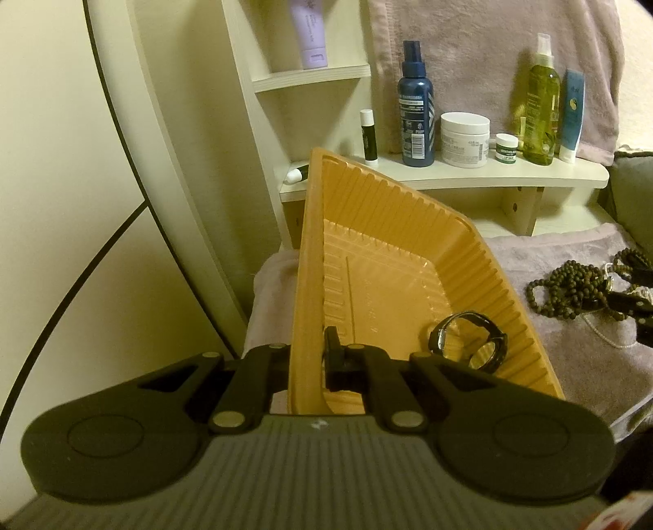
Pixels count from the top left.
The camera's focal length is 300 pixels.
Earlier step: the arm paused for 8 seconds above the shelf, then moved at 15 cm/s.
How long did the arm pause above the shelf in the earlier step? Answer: The arm paused for 8 seconds.
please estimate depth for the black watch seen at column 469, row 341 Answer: 24.5 centimeters
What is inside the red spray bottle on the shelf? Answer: The spray bottle is dark blue, not red; its contents can't be seen.
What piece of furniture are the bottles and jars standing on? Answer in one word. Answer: Shelf
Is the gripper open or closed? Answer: The gripper is open, with a gap between its two fingers.
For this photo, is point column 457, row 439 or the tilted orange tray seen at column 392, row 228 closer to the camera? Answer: point column 457, row 439
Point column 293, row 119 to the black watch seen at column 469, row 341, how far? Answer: 33.0 centimeters
